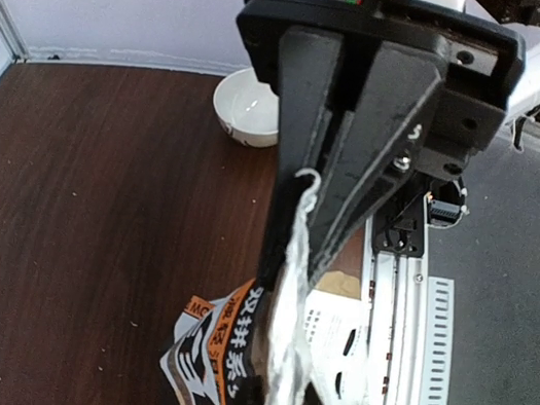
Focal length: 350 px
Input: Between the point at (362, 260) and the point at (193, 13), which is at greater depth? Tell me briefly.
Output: The point at (193, 13) is deeper.
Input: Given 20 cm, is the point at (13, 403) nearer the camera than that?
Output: no
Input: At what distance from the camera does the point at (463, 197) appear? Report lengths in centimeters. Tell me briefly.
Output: Roughly 45.0 cm.
